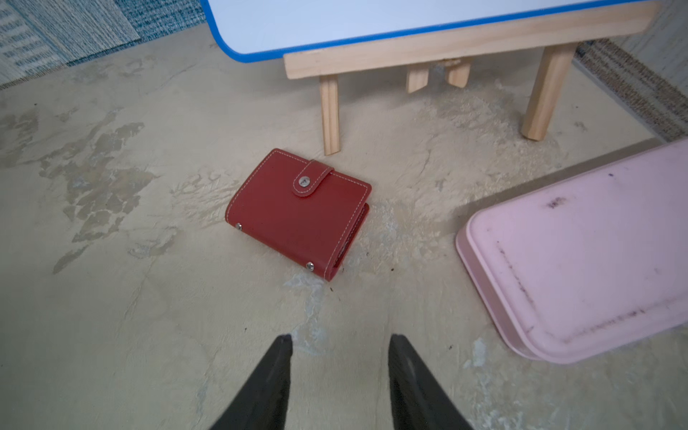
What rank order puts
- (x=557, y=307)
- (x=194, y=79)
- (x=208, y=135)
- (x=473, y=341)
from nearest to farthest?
1. (x=557, y=307)
2. (x=473, y=341)
3. (x=208, y=135)
4. (x=194, y=79)

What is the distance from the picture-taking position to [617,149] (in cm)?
20.3

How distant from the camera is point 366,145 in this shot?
0.787 feet

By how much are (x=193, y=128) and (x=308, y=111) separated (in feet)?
0.457

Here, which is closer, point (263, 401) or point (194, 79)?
point (263, 401)

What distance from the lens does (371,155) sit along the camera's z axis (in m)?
0.233

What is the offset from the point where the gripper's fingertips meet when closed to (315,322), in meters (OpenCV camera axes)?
(-0.018, 0.024, 0.082)

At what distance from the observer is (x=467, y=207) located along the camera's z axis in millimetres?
199

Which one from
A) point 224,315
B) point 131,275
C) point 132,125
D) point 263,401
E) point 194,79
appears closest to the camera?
point 263,401

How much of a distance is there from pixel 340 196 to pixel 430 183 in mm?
82

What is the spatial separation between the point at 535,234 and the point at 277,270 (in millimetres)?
183

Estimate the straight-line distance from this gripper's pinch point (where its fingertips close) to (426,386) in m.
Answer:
0.037

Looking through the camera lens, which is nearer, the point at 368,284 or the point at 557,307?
the point at 557,307

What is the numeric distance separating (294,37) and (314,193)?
106 millimetres

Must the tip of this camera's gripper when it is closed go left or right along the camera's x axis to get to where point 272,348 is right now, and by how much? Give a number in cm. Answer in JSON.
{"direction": "left", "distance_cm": 2.4}

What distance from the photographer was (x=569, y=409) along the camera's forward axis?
14.0 cm

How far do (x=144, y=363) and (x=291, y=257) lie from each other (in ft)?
0.432

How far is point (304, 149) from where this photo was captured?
0.812ft

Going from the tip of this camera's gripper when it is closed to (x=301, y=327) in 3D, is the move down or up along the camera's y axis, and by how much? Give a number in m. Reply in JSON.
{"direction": "down", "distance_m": 0.028}

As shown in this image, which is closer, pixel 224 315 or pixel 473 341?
pixel 473 341

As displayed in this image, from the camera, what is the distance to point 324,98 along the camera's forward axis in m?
0.201

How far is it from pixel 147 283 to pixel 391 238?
0.212 meters

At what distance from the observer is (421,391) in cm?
6.6

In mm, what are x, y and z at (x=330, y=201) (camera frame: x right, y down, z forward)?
(-7, -9, 199)

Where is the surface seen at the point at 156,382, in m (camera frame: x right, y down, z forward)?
(-0.133, 0.115, 0.175)

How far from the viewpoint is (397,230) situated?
19.9 centimetres

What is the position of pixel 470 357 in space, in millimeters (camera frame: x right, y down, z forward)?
(85, 88, 156)
